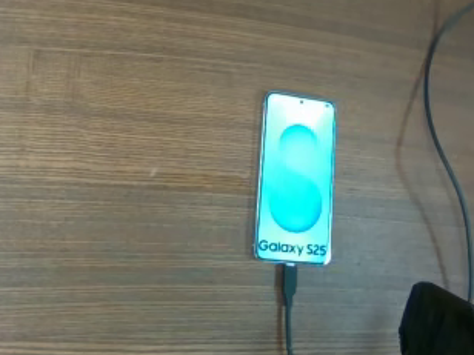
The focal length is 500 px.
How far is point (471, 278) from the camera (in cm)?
47.9
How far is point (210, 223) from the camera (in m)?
0.417
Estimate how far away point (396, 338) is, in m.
0.450
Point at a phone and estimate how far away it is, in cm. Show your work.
Location: (294, 195)
Endpoints: (291, 261), (299, 95)
Apparent span = sqrt((299 - 291)^2 + (261 - 95)^2) = 166 px
Physical span ≈ 14.5 cm
Distance from the camera = focal length * physical span / apparent span = 500 * 14.5 / 166 = 43.7 cm
